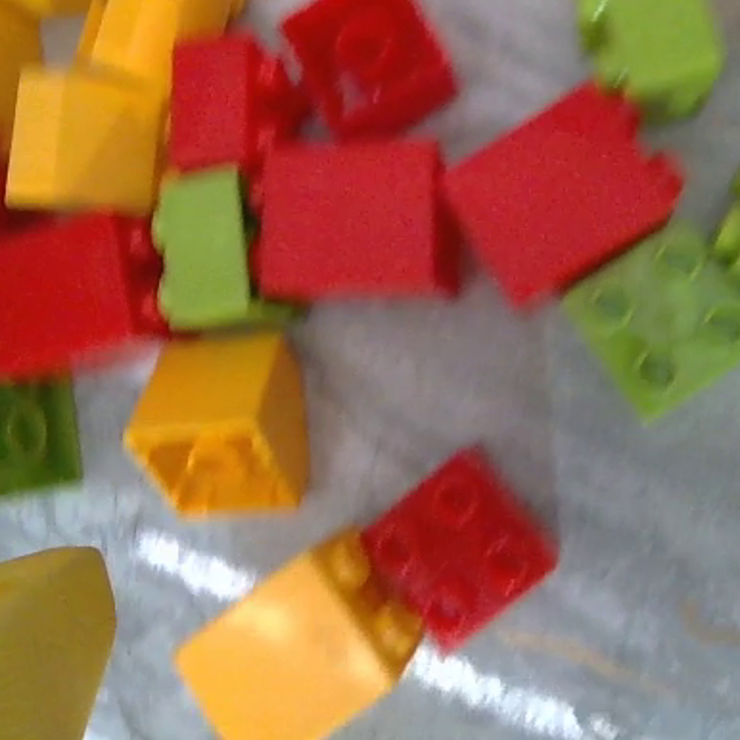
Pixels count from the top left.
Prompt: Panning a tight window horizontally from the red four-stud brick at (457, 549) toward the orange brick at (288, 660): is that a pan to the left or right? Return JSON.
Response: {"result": "left"}

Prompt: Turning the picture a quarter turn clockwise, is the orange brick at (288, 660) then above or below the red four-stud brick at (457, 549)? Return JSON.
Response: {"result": "above"}

